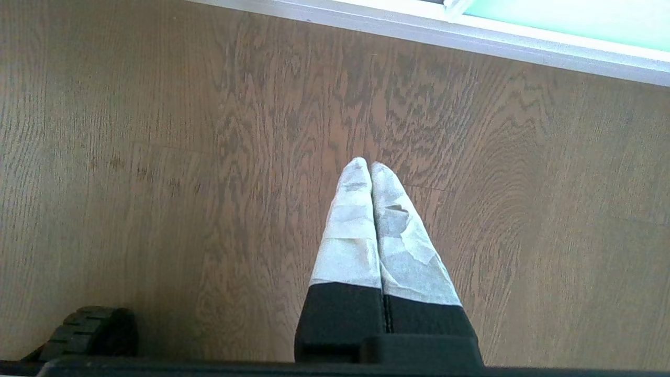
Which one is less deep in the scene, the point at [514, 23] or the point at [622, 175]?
The point at [514, 23]
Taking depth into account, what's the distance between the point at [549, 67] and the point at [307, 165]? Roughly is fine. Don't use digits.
Forty centimetres
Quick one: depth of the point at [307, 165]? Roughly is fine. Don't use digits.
Fifty-two centimetres
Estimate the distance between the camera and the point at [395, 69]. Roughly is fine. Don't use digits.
Fifty centimetres
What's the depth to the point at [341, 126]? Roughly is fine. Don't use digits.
Fifty-one centimetres
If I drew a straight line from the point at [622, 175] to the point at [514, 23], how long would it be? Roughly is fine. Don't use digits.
Thirty-three centimetres
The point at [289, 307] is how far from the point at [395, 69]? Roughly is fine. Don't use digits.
Forty-one centimetres
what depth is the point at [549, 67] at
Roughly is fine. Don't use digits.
Fifty-one centimetres
